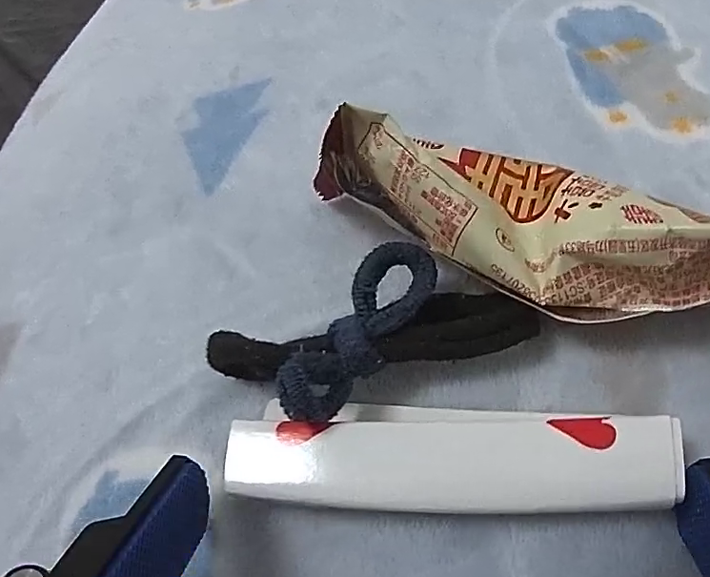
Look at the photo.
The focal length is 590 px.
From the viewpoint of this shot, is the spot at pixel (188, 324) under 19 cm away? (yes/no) Yes.
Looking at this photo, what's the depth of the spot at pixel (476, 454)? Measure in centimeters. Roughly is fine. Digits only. 10
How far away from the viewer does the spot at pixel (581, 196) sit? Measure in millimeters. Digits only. 119
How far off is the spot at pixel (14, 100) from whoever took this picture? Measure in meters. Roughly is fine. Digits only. 0.51
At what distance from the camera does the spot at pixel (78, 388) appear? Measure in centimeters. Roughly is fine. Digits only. 15
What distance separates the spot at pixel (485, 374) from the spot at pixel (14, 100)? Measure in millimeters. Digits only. 586
